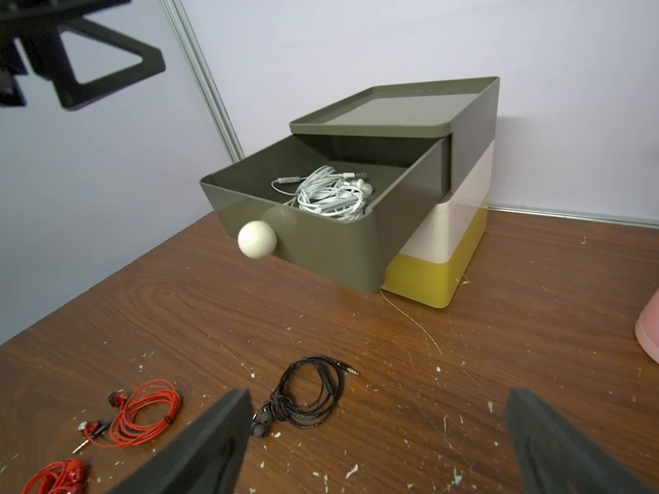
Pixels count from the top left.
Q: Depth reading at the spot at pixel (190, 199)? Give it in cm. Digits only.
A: 78
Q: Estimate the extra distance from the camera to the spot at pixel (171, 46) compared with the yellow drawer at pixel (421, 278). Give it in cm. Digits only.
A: 37
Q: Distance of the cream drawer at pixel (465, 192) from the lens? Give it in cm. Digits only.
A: 30
